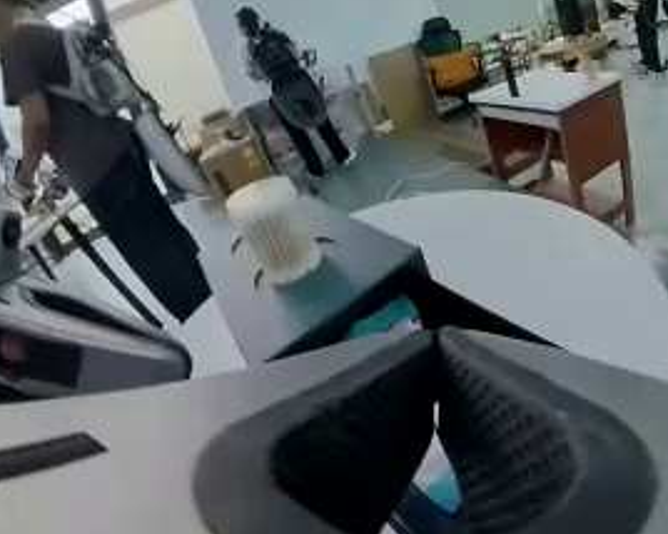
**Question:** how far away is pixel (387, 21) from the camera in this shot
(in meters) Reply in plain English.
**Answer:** Seen from the camera, pixel (387, 21) lies at a depth of 3.60 m.

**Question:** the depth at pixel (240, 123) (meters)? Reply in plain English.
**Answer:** Looking through the camera, pixel (240, 123) is about 3.39 m away.

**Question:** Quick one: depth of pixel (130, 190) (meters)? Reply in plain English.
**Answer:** Pixel (130, 190) has a depth from the camera of 1.40 m.

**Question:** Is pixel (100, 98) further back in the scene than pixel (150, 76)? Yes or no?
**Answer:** no

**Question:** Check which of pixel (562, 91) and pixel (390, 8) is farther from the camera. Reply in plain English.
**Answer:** Depth comparison of pixel (562, 91) and pixel (390, 8): the farther is pixel (390, 8).

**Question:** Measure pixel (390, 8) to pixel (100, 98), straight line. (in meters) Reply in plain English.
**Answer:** The distance separating pixel (390, 8) and pixel (100, 98) is roughly 3.56 m.

